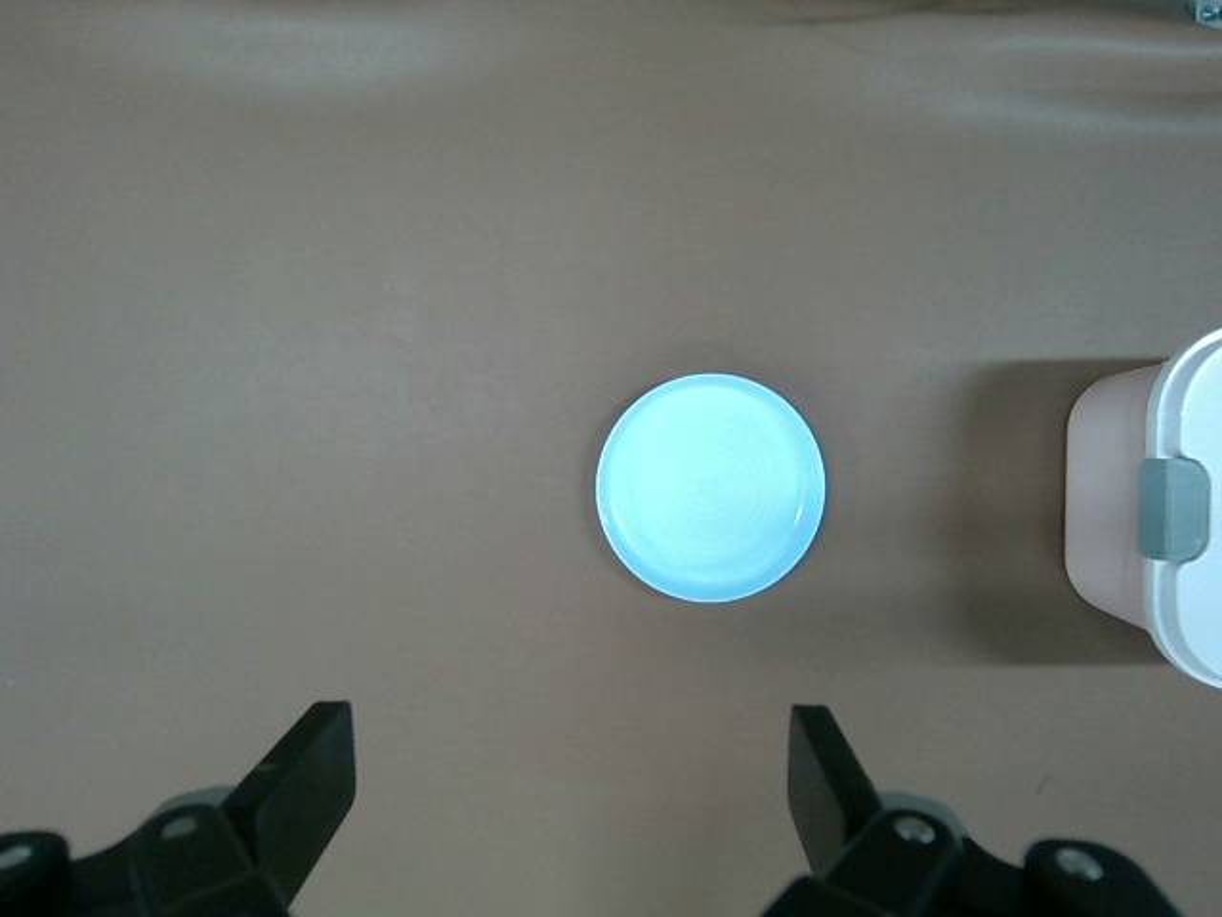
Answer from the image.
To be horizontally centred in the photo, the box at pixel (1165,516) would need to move left.
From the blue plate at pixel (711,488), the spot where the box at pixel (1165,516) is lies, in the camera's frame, 269 millimetres right, 14 millimetres down and 150 millimetres back.
